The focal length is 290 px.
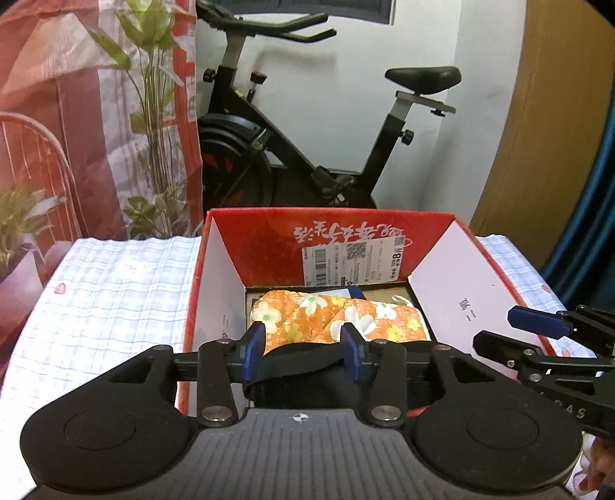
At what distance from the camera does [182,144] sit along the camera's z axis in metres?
0.753

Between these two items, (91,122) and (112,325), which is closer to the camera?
(112,325)

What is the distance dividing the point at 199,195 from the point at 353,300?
2.647 feet

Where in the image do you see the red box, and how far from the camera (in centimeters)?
(330, 234), 32.6 centimeters

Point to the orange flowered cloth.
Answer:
[338,319]

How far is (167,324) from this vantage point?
1.066ft

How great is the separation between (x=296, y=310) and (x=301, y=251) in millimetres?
90

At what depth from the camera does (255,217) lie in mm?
299

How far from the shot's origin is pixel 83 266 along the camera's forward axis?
14.87 inches

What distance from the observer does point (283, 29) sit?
52.4cm

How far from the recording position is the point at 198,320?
19.5cm

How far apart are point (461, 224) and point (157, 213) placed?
730 mm

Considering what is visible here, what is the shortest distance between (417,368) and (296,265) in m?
0.263

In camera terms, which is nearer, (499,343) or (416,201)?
(499,343)

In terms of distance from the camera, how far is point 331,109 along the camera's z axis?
106.6cm

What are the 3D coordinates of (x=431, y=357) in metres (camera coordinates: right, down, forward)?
(0.044, 0.033, 0.090)

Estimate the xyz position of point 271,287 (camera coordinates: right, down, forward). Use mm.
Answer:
(-42, 33, 365)

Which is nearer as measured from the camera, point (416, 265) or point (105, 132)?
point (416, 265)

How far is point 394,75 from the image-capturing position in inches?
28.46
